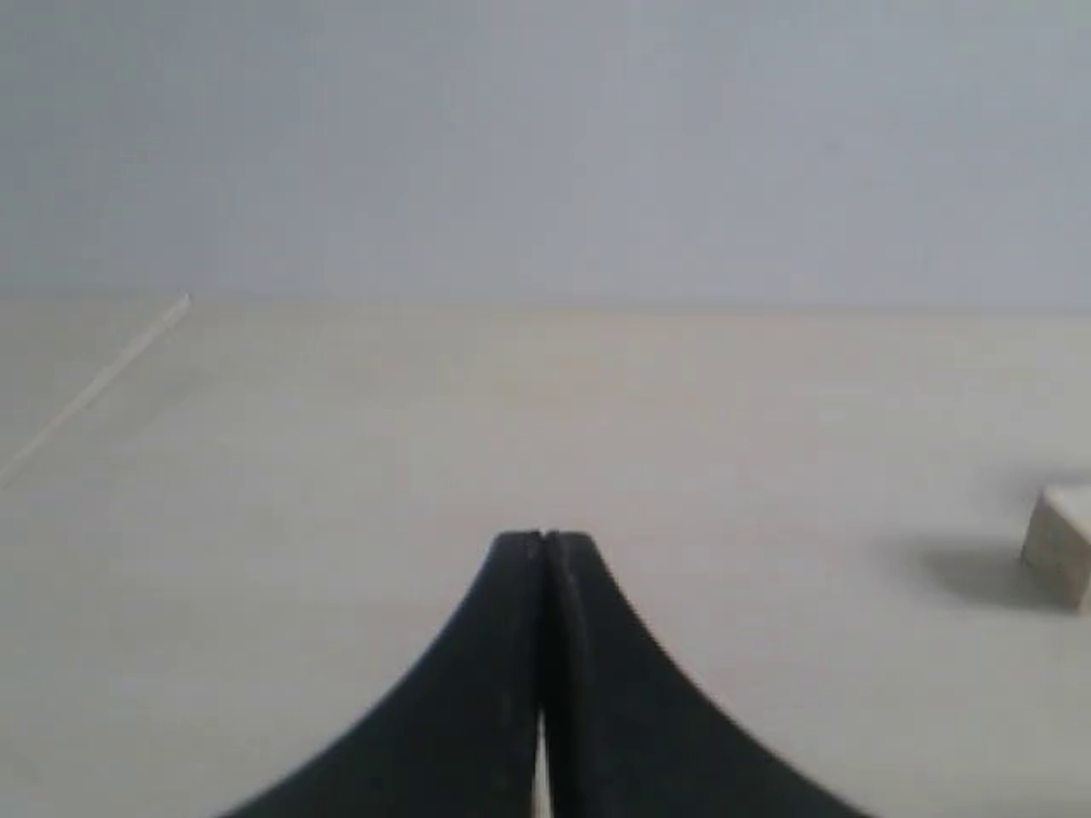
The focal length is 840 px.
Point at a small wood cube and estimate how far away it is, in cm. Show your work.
Pixel: (1059, 535)
Edge pixels: (1056, 488), (1056, 599)
Apparent size = 599 - 488 = 111 px
Physical size ≈ 5.6 cm
Distance from the camera = focal length × physical size / apparent size = 840 × 5.6 / 111 = 42.4 cm
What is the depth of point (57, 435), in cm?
58.1
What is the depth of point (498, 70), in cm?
60.6
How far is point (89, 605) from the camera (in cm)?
43.1
